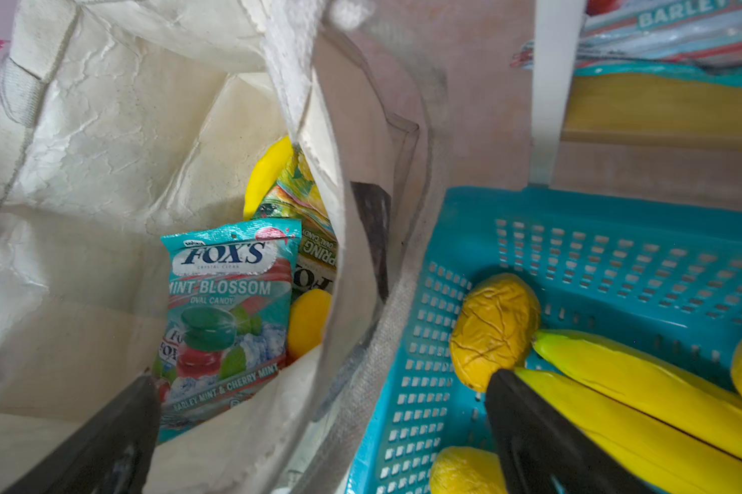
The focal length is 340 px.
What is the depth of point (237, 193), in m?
0.39
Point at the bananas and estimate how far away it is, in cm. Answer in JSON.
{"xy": [636, 391], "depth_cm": 20.1}
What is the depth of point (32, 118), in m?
0.25
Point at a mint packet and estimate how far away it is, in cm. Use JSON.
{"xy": [227, 309], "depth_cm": 27.5}
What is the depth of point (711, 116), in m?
0.13
